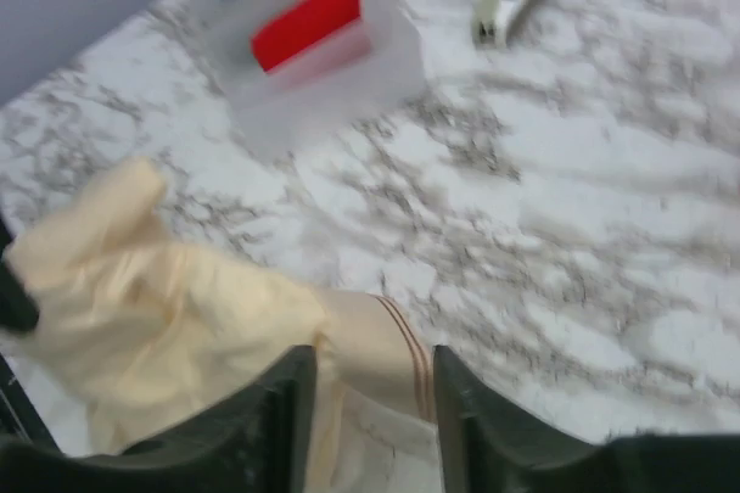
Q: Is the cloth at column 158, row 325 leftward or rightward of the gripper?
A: Left.
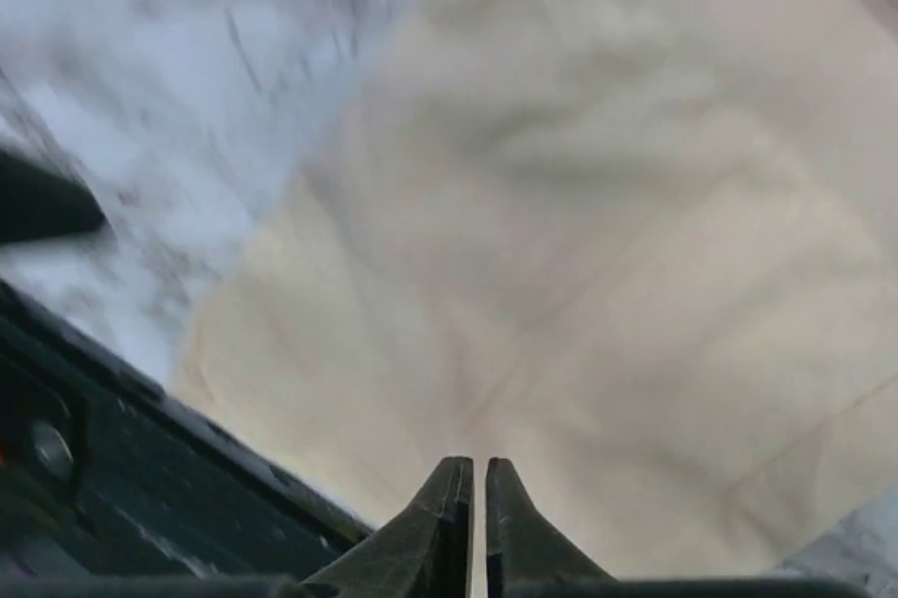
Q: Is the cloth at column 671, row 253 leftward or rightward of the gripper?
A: Right.
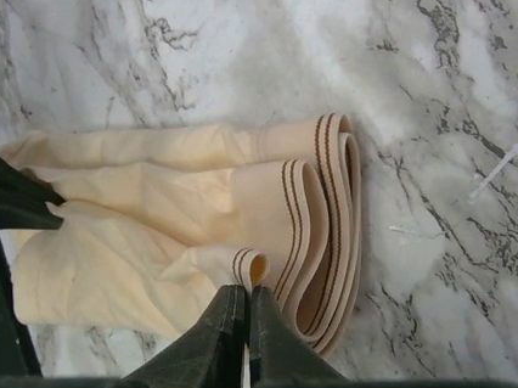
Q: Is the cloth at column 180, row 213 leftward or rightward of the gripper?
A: Left.
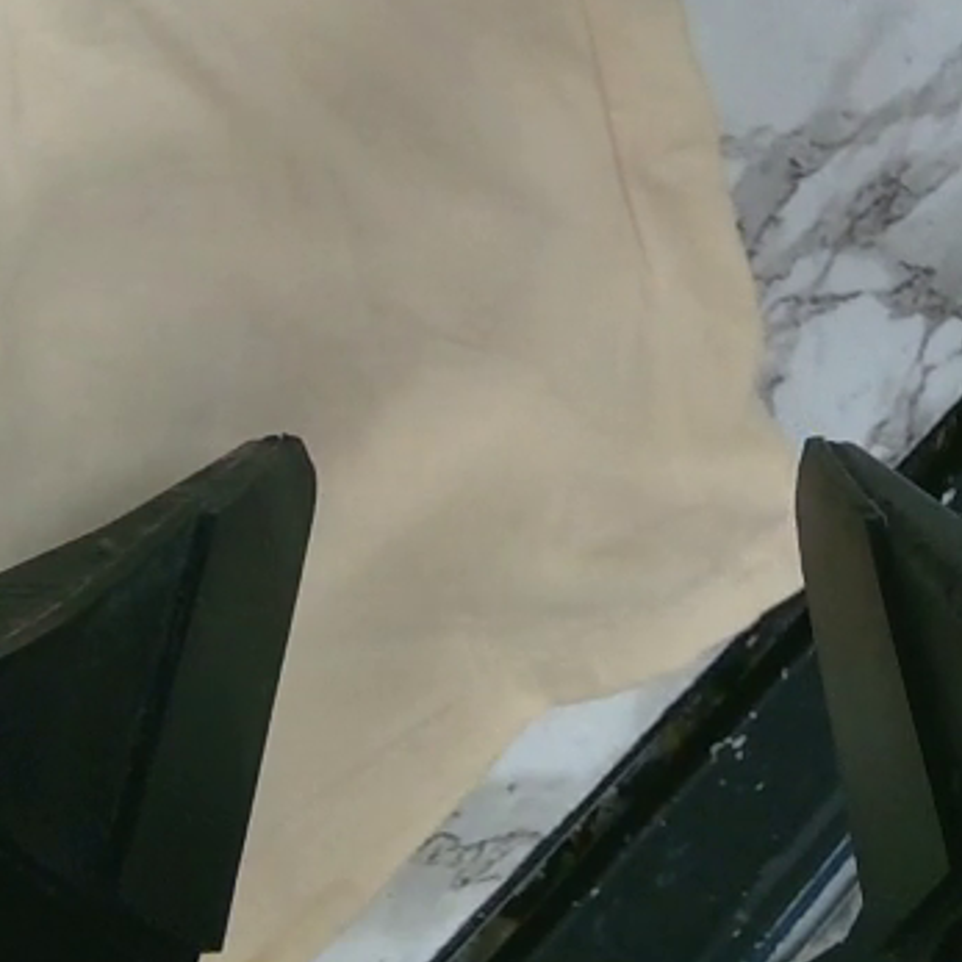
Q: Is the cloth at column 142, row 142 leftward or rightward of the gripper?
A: Left.
